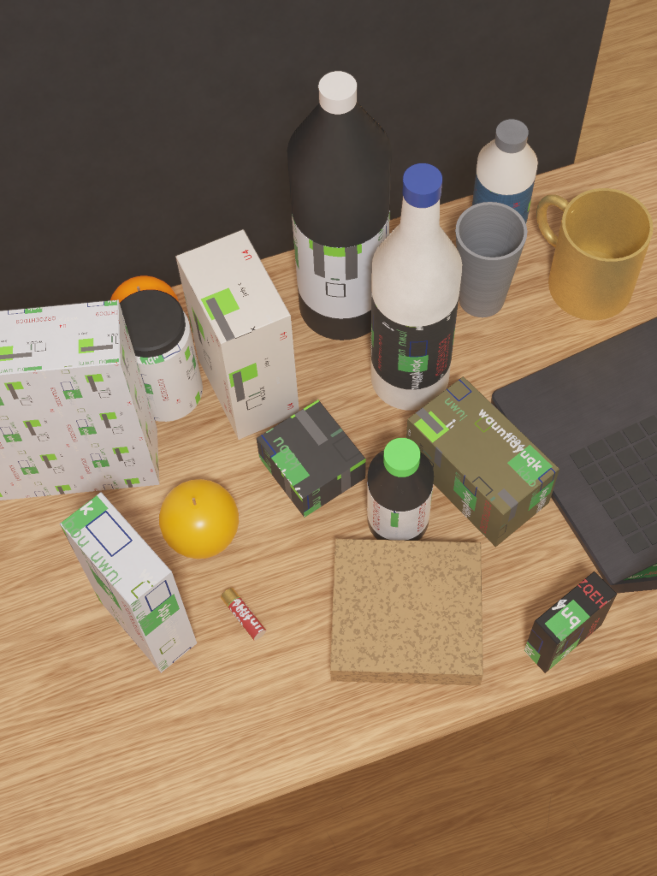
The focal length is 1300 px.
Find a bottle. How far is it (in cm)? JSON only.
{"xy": [338, 209], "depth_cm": 109.4}
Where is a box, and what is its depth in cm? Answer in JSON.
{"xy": [240, 333], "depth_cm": 108.1}
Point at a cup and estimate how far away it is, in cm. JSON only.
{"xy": [488, 239], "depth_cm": 125.6}
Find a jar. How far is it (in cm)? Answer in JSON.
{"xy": [163, 352], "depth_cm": 113.7}
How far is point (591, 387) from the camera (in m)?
1.24
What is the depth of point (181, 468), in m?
1.22
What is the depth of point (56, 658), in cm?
113.9
